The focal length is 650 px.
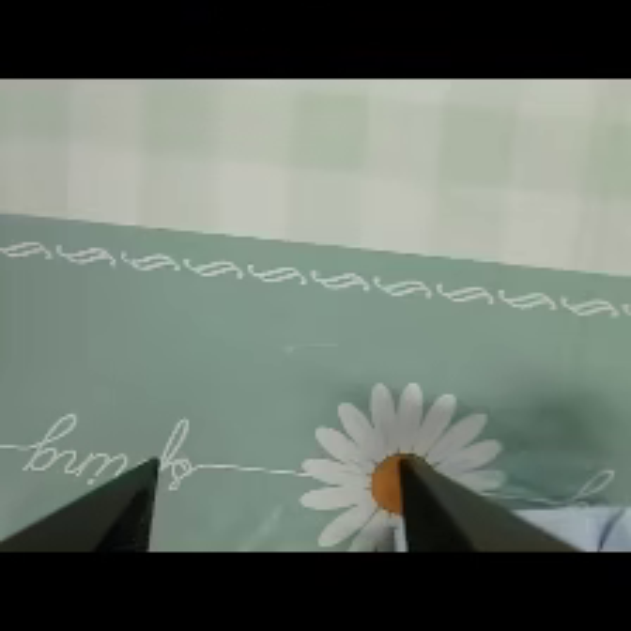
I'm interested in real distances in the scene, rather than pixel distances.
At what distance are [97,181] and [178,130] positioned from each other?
5.4 centimetres

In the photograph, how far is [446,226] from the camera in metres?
0.364

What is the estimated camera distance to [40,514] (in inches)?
15.38

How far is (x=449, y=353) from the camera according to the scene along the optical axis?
37.4 centimetres

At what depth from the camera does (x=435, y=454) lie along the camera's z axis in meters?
0.382

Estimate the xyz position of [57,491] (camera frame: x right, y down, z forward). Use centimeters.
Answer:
(-12.9, 8.4, 38.8)

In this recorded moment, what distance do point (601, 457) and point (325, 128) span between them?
25.2 cm

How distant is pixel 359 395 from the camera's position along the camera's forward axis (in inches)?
14.84

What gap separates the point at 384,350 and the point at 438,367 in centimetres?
3.3

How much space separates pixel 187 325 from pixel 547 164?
221 millimetres

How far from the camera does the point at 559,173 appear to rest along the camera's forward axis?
0.360 meters

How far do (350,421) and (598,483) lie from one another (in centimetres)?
15.4

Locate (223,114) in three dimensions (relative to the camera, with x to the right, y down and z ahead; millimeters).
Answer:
(-27, -130, 355)

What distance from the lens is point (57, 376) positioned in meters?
0.376

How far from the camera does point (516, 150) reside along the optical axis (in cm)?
35.8

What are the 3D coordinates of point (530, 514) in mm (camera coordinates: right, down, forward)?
(154, 98, 388)

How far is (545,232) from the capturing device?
14.37 inches

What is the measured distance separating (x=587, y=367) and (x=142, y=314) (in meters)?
0.260
